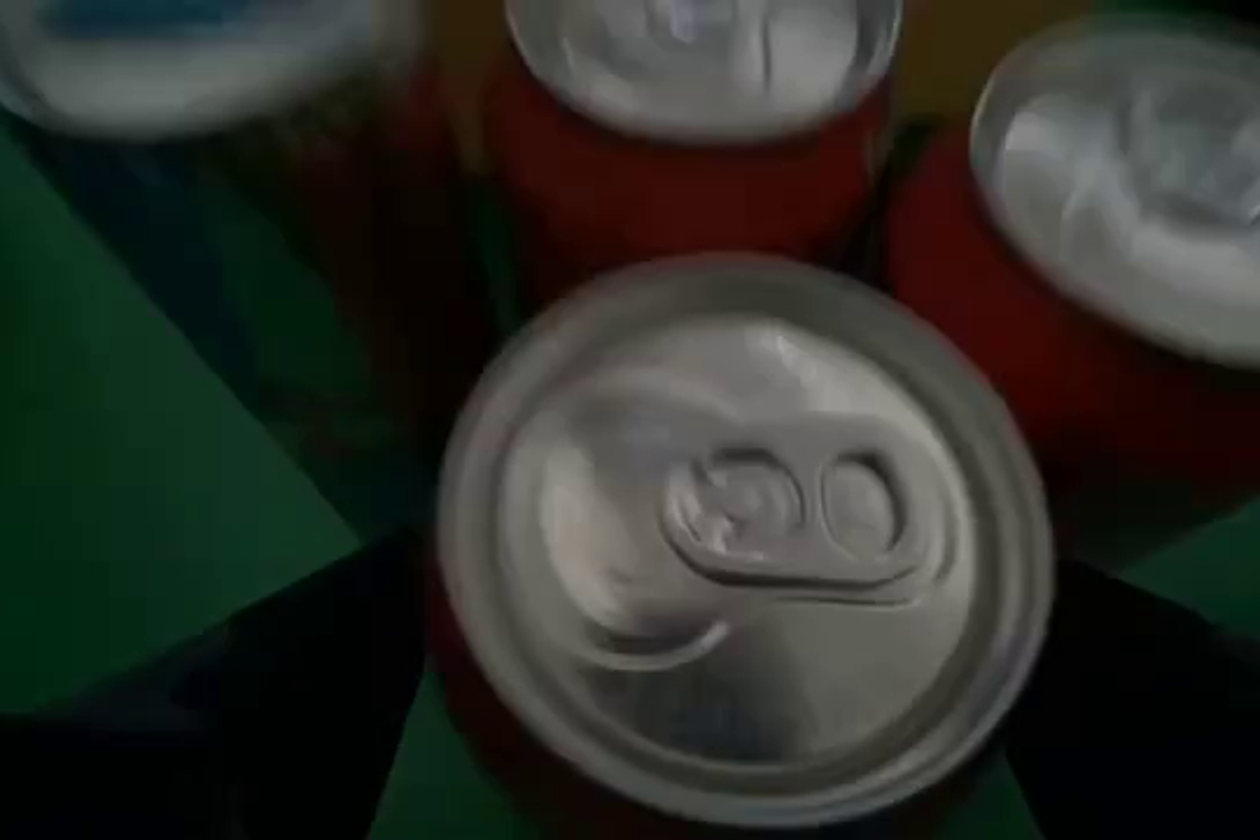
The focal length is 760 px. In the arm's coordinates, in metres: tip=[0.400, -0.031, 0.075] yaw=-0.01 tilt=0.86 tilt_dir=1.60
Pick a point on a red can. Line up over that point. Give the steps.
Red can: at (747, 549)
Where the gripper would land: (671, 552)
Gap right in the picture ≈ 0.005 m
Gap up in the picture ≈ -0.013 m
Picture right, in the arm's axes = (cos(yaw), sin(yaw)) = (cos(-0.01), sin(-0.01)) = (1.000, -0.010)
Picture up, in the arm's axes = (-sin(yaw), cos(yaw)) = (0.010, 1.000)
Move = gap right · picture right + gap up · picture up = 0.005 · (1.000, -0.010) + (-0.013) · (0.010, 1.000) = (0.005, -0.013) m
Goal = tip + move = (0.400, -0.031) + (0.005, -0.013) = (0.405, -0.044) m
Distance to move = √(0.005² + (-0.013)²) = 0.014 m
Already lined up (within 0.02 m)? 0.014 < 0.02, so yes
